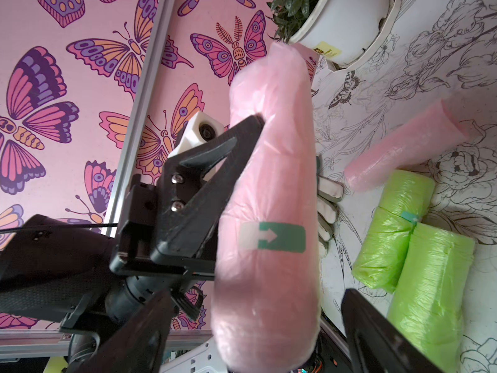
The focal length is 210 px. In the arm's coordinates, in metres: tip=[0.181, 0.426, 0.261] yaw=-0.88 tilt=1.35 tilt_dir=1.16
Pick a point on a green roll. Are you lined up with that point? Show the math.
Green roll: at (425, 307)
Where the gripper would land if lowered vertically: (256, 302)
Error right in the image: about -0.039 m (measured parallel to the ground, though from here the point appears right of the landing spot)
Error up in the image: about 0.011 m (measured parallel to the ground, though from here the point appears below the landing spot)
Image right, in the arm's axes = (cos(yaw), sin(yaw)) = (cos(-0.88), sin(-0.88)) = (0.637, -0.771)
Image up, in the arm's axes = (-sin(yaw), cos(yaw)) = (0.771, 0.637)
Move = error right * image right + error up * image up = -0.039 * (0.637, -0.771) + 0.011 * (0.771, 0.637) = (-0.016, 0.037) m
New position = tip + move = (0.181, 0.426) + (-0.016, 0.037) = (0.165, 0.463) m
Distance to move = sqrt((-0.016)^2 + 0.037^2) = 0.040 m
Lined up (within 0.02 m)? 0.040 >= 0.02, so no
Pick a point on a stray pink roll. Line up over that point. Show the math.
Stray pink roll: at (431, 132)
Where the gripper would land if lowered vertically: (256, 302)
Error right in the image: about 0.035 m
Error up in the image: about 0.170 m
Image right, in the arm's axes = (cos(yaw), sin(yaw)) = (cos(-0.88), sin(-0.88)) = (0.637, -0.771)
Image up, in the arm's axes = (-sin(yaw), cos(yaw)) = (0.771, 0.637)
Move = error right * image right + error up * image up = 0.035 * (0.637, -0.771) + 0.170 * (0.771, 0.637) = (0.153, 0.081) m
New position = tip + move = (0.181, 0.426) + (0.153, 0.081) = (0.334, 0.507) m
Distance to move = sqrt(0.153^2 + 0.081^2) = 0.173 m
Lined up before the move (within 0.02 m)? 0.173 >= 0.02, so no
